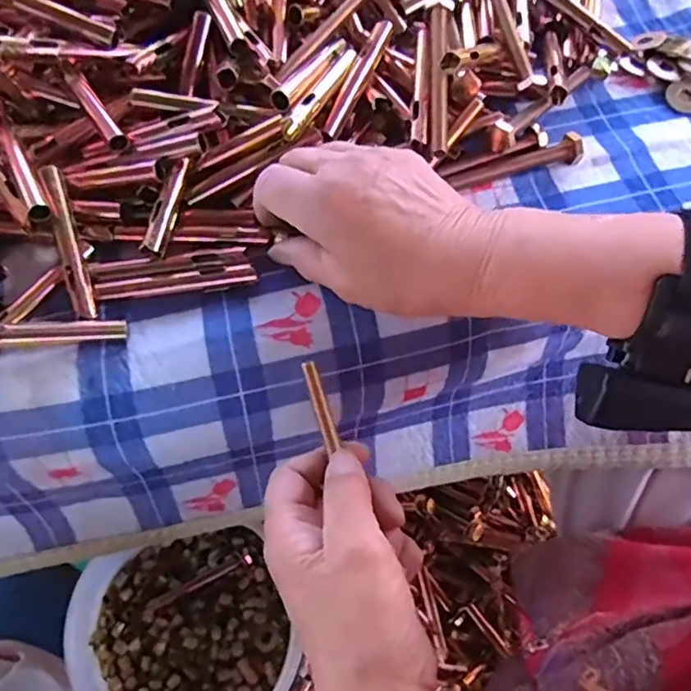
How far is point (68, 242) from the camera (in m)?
0.304
